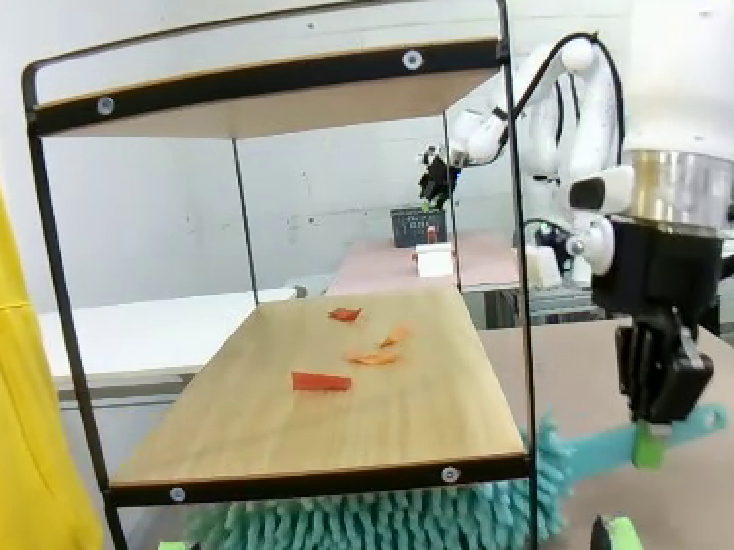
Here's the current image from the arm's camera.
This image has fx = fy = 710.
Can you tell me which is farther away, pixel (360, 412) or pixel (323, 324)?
pixel (323, 324)
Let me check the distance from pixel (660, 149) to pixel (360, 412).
roughly 10.7 inches
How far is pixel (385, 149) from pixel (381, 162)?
roughly 2.9 inches
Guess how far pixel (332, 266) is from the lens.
roughly 144.1 inches
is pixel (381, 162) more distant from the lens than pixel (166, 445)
yes
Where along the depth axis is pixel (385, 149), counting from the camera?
roughly 140.8 inches
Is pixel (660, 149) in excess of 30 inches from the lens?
no
